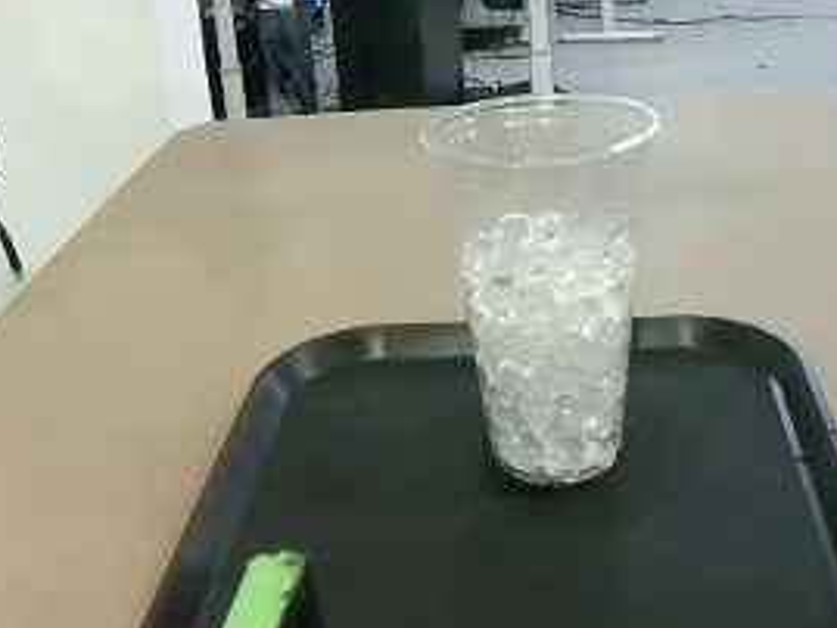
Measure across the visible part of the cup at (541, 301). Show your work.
Real size ≈ 15.2 cm
Edges: (541, 97), (541, 483)
Apparent size = 483 - 97 = 386 px
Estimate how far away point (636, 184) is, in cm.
42.0
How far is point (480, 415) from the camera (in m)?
0.496
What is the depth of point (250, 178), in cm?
83.9
